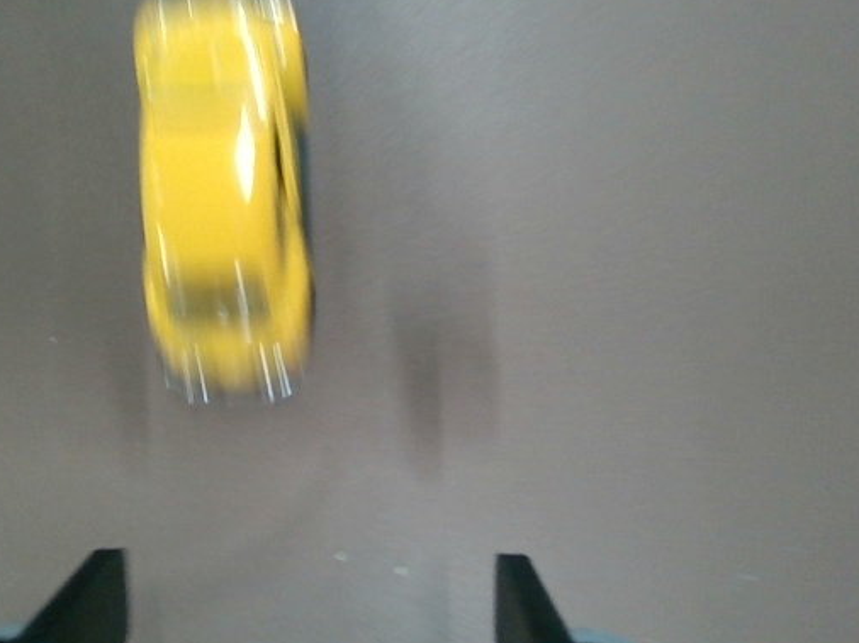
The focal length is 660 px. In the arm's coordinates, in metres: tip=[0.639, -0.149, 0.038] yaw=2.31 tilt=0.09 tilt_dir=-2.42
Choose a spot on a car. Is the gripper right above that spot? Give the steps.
Car: pixel (224, 211)
Going straight down, the gripper lands at: (324, 521)
Error right in the picture ≈ -0.016 m
Error up in the picture ≈ 0.085 m
Picture right, in the arm's axes = (cos(yaw), sin(yaw)) = (cos(2.31), sin(2.31)) = (-0.674, 0.739)
Picture up, in the arm's axes = (-sin(yaw), cos(yaw)) = (-0.739, -0.674)
Move = error right × picture right + error up × picture up = -0.016 × (-0.674, 0.739) + 0.085 × (-0.739, -0.674) = (-0.052, -0.069) m
Target = tip + move = (0.639, -0.149) + (-0.052, -0.069) = (0.587, -0.218) m
Distance to move = √((-0.052)² + (-0.069)²) = 0.086 m
Lined up (within 0.02 m)? 0.086 ≥ 0.02, so no
